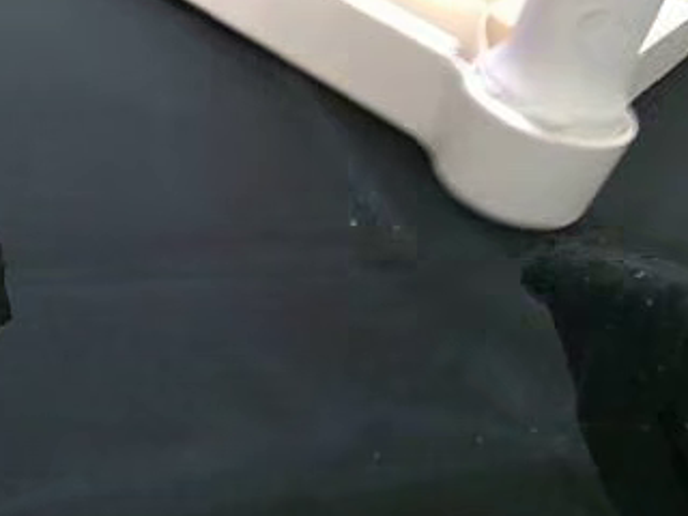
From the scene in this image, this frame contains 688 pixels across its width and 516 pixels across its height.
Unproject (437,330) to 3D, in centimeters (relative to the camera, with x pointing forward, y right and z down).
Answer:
(22.8, 2.3, 1.7)

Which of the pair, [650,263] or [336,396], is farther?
[336,396]

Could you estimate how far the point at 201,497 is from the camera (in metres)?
0.172

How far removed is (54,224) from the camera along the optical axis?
0.217 m

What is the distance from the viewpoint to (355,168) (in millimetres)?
273

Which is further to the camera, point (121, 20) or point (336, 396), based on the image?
point (121, 20)

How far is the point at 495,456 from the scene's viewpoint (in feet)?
0.659

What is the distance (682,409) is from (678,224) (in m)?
0.233

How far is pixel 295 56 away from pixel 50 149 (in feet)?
0.353

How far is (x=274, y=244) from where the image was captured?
0.768ft

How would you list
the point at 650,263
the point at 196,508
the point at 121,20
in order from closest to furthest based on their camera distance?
the point at 650,263
the point at 196,508
the point at 121,20

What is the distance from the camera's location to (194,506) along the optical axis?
0.171m

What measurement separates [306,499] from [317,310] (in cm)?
5.2

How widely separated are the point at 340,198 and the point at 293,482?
0.099m

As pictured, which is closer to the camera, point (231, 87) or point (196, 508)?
point (196, 508)

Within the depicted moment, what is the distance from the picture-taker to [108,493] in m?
0.165

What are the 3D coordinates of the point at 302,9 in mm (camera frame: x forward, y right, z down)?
(309, -14, -88)

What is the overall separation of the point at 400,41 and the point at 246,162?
0.072 meters

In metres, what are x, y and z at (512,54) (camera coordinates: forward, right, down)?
(0.274, 0.051, -0.062)

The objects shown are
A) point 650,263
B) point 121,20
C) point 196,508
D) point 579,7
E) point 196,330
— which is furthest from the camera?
point 121,20

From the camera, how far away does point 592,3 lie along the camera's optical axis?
0.838ft

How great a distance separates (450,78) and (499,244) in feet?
0.189

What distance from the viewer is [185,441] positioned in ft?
0.584
